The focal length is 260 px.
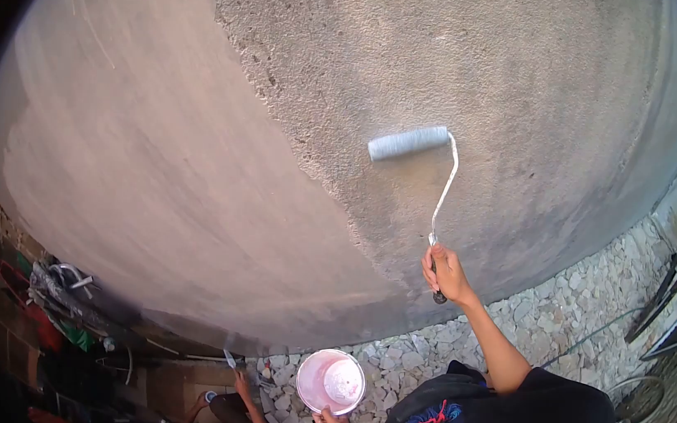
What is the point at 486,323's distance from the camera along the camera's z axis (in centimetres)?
35.7

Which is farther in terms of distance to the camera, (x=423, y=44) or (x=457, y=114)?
(x=457, y=114)

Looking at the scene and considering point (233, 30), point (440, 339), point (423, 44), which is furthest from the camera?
point (440, 339)

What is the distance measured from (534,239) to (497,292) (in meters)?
0.604

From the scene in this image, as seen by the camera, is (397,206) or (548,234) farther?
(548,234)

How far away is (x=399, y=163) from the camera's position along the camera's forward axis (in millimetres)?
382

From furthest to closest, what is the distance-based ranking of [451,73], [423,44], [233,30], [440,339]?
[440,339] > [451,73] > [423,44] > [233,30]

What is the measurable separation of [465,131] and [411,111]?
102 mm

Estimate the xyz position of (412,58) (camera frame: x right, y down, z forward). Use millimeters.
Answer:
(85, -187, 258)

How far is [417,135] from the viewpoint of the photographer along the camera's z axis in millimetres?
322

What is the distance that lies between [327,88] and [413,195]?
25.6 cm

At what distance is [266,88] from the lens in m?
0.270

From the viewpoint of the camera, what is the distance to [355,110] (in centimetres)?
31.0

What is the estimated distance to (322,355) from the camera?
1.827 ft

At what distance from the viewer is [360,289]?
2.411 feet

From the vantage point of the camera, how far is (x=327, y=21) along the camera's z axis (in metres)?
0.217

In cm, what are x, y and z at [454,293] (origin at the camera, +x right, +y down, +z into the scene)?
(19.6, 14.1, 38.5)

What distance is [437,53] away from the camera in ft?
0.831

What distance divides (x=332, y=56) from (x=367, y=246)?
0.406m

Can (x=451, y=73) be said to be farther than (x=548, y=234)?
No

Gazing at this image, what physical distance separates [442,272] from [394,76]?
31.0 centimetres

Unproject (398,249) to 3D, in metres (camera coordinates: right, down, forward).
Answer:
(0.142, 0.090, 0.590)

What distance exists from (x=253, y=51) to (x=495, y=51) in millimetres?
304
